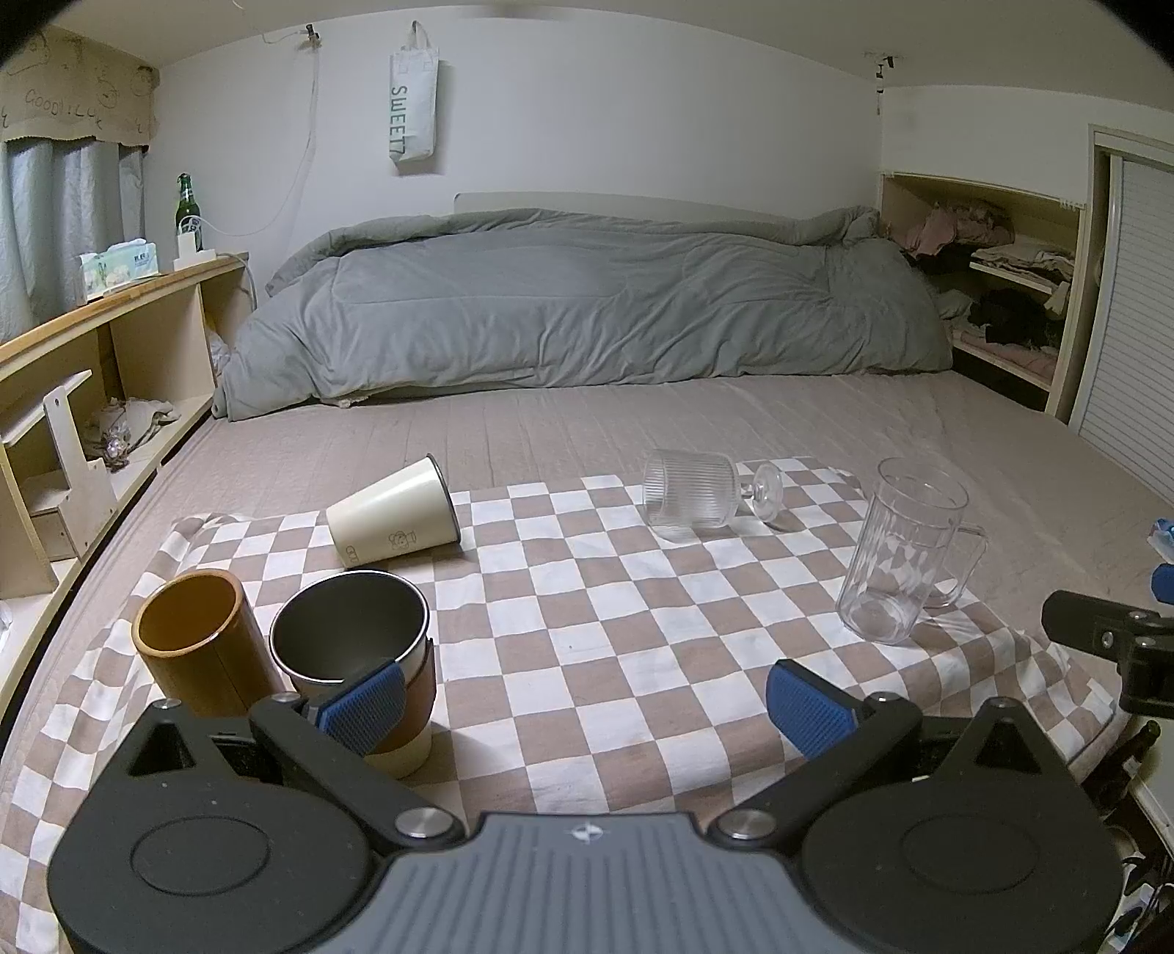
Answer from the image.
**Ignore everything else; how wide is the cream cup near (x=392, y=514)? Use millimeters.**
68

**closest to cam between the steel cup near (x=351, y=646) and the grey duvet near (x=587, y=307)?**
steel cup

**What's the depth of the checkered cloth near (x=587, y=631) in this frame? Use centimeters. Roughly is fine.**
41

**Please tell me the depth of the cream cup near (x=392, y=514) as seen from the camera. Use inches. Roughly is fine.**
17

